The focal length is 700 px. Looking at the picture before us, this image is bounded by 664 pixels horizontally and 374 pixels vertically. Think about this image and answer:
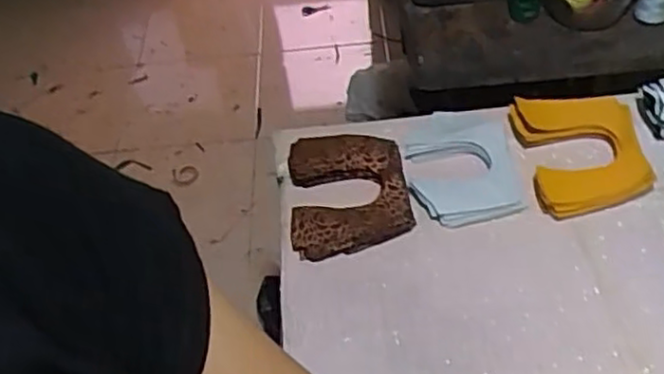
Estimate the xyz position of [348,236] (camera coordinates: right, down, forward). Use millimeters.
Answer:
(18, 54, 757)

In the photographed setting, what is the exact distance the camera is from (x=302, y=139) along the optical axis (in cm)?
85.9

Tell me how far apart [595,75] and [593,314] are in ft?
1.347

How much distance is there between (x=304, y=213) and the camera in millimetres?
780

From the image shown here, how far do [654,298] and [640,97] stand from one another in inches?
10.91

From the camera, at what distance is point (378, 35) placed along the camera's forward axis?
2401 millimetres

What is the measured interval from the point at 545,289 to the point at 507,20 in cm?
49.0

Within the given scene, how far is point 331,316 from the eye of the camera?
0.704 metres

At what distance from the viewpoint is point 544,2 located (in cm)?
100.5

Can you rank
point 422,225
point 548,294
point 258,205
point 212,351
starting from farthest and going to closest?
point 258,205 → point 422,225 → point 548,294 → point 212,351

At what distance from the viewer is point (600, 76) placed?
3.110 feet

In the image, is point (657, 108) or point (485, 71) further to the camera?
point (485, 71)

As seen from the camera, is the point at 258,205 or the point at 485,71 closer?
the point at 485,71

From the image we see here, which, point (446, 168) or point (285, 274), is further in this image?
point (446, 168)

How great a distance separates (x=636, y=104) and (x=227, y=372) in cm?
71.4

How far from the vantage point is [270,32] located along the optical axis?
2547 mm

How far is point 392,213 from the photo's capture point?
0.768 metres

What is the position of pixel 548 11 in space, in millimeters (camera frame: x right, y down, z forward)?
(317, -256, 1017)

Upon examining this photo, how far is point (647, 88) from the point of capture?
816 millimetres

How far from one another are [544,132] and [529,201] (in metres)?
0.098

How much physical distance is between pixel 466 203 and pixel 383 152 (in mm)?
120

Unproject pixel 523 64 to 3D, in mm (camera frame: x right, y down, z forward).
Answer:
(261, -168, 951)

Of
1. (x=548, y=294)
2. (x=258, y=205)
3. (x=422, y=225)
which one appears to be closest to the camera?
(x=548, y=294)
